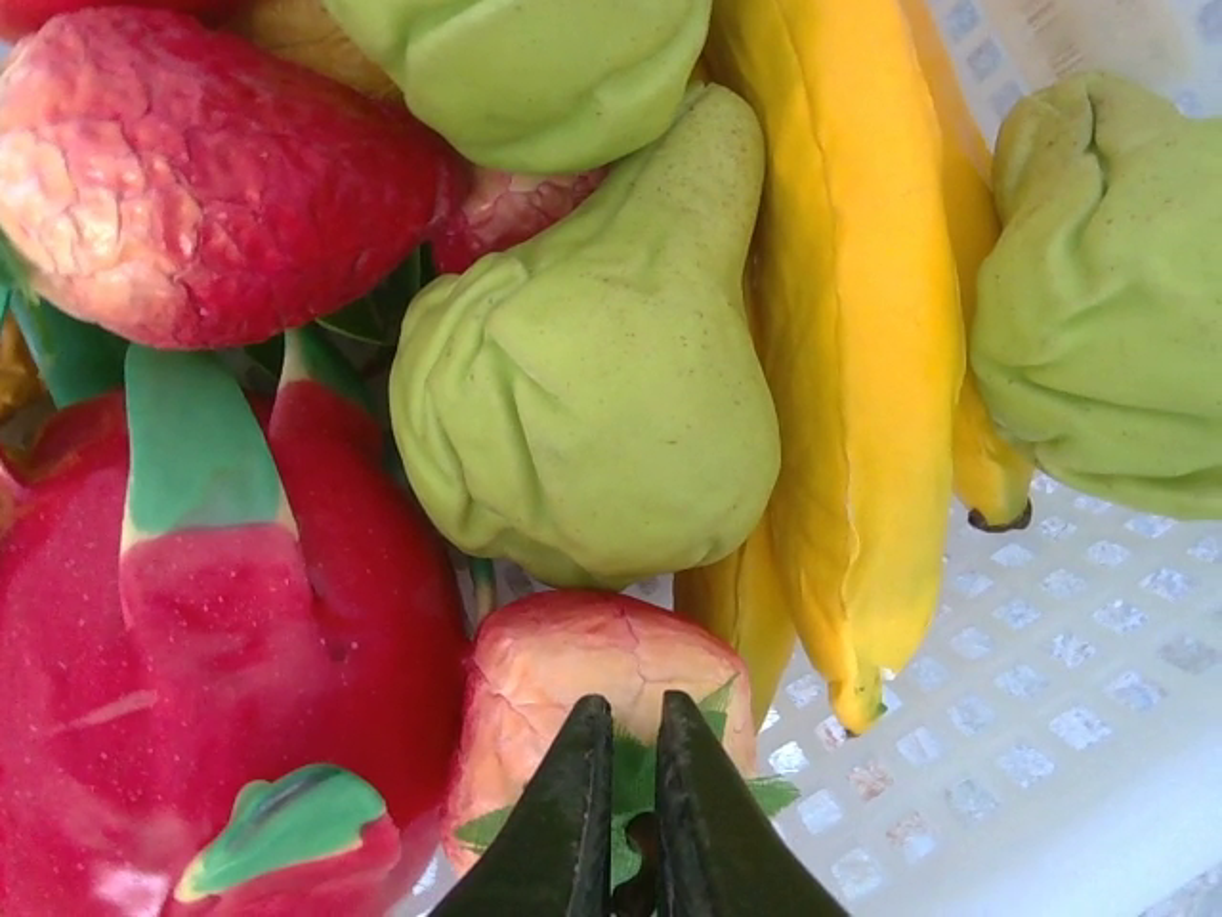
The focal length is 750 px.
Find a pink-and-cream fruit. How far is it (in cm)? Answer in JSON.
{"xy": [205, 195], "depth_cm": 10.3}
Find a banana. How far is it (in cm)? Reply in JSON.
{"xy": [854, 285], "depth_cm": 12.1}
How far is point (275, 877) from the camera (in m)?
0.100
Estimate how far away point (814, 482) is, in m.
0.122
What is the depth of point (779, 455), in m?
0.117
